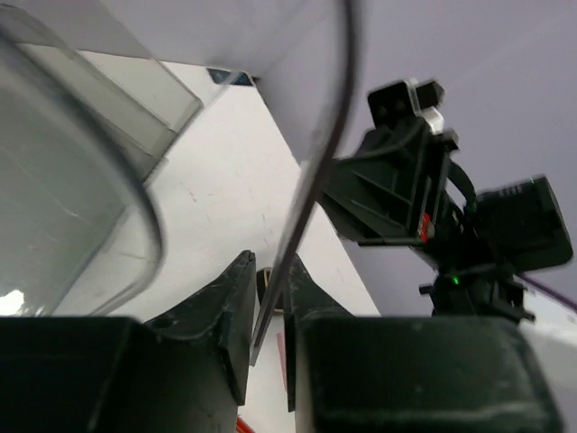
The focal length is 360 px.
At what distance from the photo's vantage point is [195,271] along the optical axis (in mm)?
437

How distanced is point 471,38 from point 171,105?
48.1 cm

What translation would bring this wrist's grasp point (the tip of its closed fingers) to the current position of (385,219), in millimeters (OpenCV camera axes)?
(74, -17, 85)

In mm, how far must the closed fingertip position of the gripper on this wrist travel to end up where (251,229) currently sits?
388

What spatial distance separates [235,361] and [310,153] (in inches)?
27.10

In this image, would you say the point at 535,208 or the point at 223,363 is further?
the point at 535,208

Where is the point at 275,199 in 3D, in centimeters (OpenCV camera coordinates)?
(-1.1, -3.5, 60.5)

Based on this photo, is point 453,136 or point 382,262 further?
point 382,262

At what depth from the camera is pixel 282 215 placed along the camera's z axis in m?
0.600

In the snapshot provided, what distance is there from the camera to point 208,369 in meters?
0.061

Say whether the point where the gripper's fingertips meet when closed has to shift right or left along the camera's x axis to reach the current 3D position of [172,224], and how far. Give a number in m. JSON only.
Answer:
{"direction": "left", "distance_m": 0.131}

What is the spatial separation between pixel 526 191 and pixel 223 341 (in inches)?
11.06

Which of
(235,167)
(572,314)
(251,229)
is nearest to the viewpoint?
(572,314)

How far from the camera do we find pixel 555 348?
28.5 centimetres

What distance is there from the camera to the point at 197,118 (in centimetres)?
55.7

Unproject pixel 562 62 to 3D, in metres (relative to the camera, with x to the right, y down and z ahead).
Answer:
(0.390, -0.219, 0.488)

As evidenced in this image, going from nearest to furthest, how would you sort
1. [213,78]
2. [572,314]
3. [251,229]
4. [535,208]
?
[535,208] < [572,314] < [251,229] < [213,78]

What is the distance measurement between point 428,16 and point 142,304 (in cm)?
60.1

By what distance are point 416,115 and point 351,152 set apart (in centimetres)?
40.7

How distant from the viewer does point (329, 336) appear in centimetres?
3.3

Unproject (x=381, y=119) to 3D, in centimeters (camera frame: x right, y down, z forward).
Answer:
(8.9, -8.9, 31.4)

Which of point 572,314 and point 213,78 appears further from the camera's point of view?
point 213,78

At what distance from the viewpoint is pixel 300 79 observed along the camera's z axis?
0.724 metres

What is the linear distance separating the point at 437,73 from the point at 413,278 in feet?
1.208

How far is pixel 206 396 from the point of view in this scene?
6.4 cm

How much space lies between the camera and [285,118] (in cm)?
76.4

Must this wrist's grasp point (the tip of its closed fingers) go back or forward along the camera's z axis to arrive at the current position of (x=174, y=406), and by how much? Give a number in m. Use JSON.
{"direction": "back", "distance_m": 0.097}
